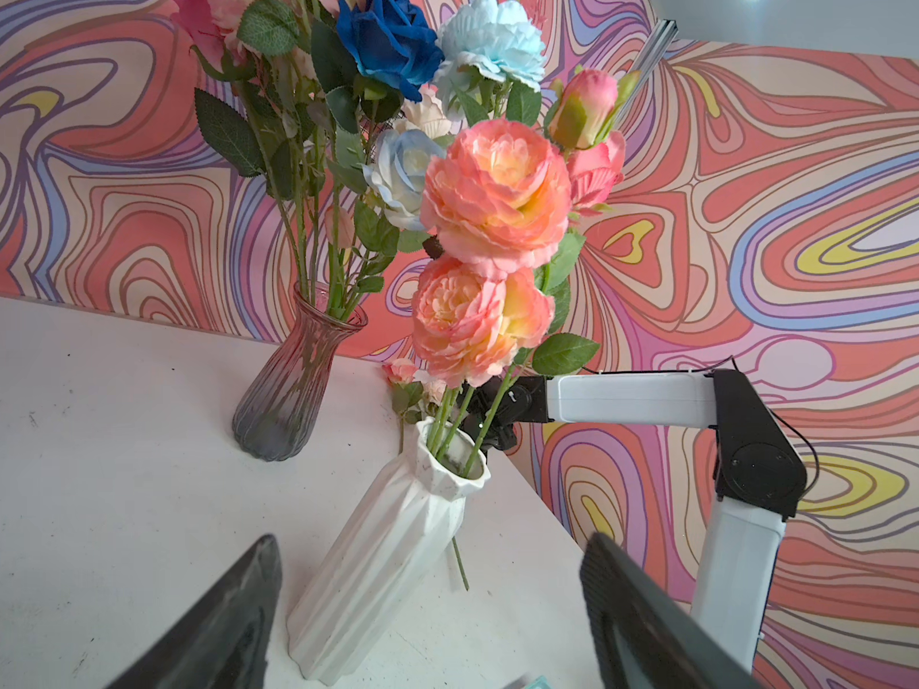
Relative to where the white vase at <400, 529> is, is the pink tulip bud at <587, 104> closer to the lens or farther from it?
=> closer
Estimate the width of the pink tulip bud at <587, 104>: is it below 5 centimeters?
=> yes
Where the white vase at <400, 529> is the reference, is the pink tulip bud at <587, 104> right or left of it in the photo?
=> right
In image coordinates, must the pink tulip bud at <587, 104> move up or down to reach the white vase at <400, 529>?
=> down
